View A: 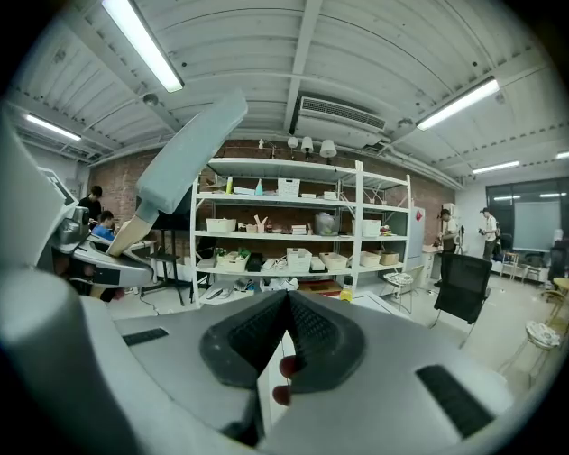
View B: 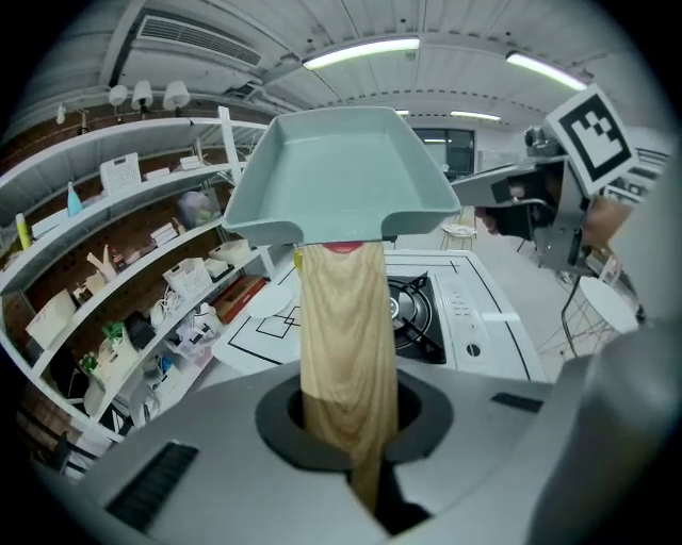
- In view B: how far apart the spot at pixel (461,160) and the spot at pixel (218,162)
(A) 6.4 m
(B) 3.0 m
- A
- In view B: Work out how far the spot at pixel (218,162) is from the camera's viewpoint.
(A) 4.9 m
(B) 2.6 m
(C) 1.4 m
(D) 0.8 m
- C
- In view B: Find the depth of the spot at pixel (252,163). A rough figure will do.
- 0.1 m
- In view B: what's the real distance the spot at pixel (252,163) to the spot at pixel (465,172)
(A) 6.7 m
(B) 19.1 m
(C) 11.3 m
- A
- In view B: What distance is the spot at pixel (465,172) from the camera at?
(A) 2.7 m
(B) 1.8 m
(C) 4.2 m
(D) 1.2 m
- C
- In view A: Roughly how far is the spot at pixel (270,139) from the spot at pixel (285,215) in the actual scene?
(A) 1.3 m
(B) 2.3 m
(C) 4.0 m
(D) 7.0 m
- A
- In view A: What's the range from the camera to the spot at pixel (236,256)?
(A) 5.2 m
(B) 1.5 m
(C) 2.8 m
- B
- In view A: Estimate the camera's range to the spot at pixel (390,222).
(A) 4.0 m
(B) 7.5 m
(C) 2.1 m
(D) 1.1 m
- C
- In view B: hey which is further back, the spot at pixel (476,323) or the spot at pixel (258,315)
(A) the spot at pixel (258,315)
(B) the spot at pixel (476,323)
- A
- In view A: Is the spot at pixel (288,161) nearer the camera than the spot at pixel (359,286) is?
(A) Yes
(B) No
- A
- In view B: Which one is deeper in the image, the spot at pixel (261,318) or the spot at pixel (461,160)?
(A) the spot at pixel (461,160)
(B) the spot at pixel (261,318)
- A
